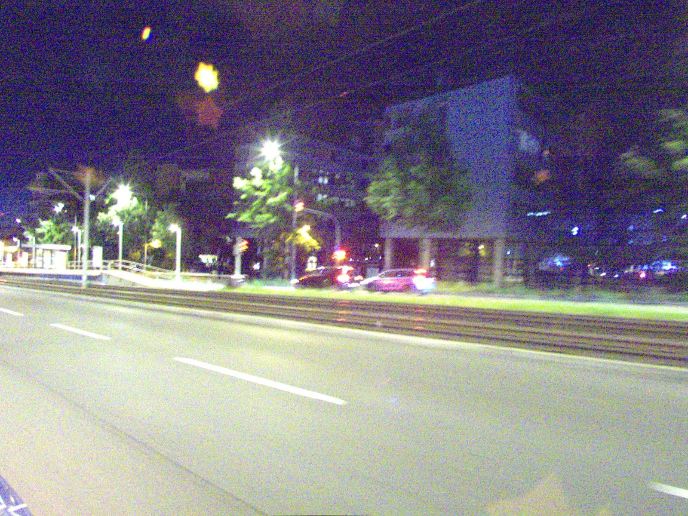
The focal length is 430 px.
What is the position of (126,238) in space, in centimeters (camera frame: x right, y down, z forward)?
(-3201, -281, 6164)

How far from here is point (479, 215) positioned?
40.6 m

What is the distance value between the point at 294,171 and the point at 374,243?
101 feet

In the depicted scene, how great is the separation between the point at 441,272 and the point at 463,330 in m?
41.7

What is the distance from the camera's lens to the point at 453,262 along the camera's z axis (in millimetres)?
49123

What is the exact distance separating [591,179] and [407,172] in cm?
4166

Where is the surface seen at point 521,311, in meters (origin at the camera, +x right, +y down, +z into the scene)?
(5.25, 1.54, 12.99)

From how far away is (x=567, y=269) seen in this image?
49.7 meters

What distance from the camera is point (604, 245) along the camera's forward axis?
132 ft

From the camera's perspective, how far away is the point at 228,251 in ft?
253

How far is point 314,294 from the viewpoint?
19047 millimetres

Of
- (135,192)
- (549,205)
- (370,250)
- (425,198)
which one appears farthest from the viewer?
(370,250)

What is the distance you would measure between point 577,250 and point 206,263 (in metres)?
53.8

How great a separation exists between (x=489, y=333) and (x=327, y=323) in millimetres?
3523

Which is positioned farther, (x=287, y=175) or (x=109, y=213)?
(x=109, y=213)

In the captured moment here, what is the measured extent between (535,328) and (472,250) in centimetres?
3899

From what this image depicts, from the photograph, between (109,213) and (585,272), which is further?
(109,213)

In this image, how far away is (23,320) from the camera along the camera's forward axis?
10856 millimetres

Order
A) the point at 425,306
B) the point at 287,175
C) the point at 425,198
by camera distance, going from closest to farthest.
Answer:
the point at 425,306, the point at 425,198, the point at 287,175

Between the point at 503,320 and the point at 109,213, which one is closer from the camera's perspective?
the point at 503,320

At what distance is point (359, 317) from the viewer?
445 inches

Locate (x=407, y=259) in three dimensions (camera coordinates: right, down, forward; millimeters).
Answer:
(8327, 111, 56880)

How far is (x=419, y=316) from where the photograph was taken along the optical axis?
12111mm
